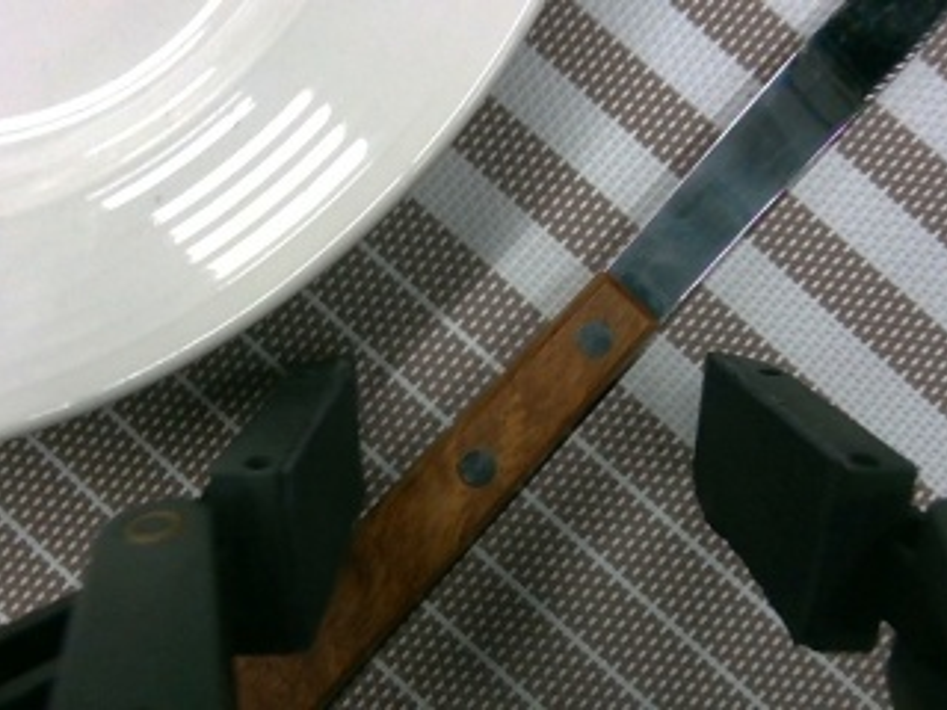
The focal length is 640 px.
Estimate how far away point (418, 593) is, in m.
0.091
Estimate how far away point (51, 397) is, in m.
0.079
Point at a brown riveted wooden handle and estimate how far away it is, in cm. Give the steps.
Position in the image: (433, 513)
Edge pixels: (408, 475), (475, 536)
Span in the image = √((475 - 408)² + (536 - 475)²) = 91 px
Real span ≈ 1.3 cm
Distance from the camera = focal length · real span / span in the image = 640 · 1.3 / 91 = 9.1 cm
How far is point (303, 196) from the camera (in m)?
0.085
